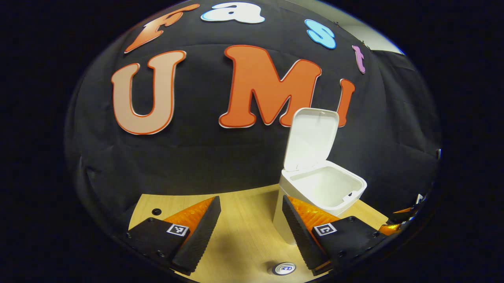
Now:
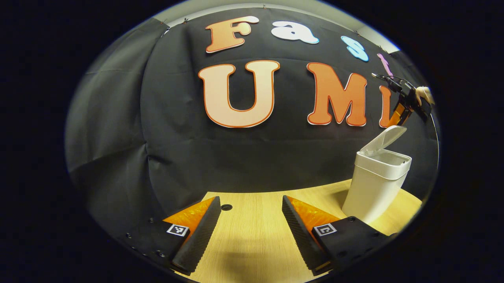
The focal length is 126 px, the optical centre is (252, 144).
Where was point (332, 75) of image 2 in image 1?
[264, 61]
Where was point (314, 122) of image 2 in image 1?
[228, 125]
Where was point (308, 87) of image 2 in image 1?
[223, 79]
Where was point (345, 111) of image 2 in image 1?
[278, 109]
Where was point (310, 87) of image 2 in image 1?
[226, 78]
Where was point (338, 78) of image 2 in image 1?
[274, 64]
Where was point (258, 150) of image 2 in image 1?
[166, 158]
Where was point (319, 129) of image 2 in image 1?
[239, 133]
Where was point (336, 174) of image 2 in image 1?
[266, 179]
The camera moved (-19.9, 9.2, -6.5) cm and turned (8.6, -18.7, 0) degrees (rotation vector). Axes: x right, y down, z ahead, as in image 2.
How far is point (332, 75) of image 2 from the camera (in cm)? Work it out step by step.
Match in image 1: (264, 61)
Lens distortion: too large to triangulate
Depth ≈ 38.8 cm
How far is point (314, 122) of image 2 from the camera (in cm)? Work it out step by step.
Match in image 1: (228, 125)
Lens distortion: too large to triangulate
Depth ≈ 46.9 cm
